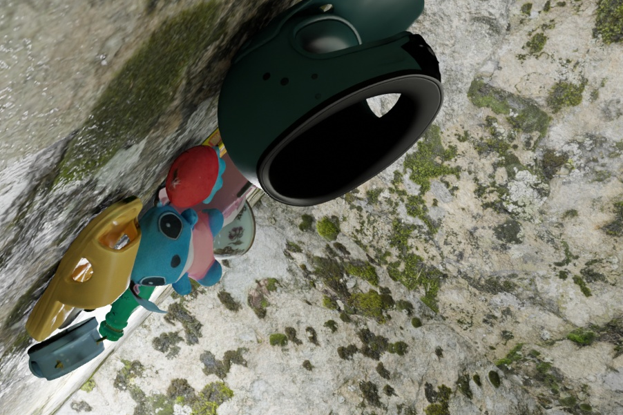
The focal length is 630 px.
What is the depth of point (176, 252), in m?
0.94
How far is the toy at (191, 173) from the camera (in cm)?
89.4
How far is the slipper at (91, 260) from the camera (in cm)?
79.6
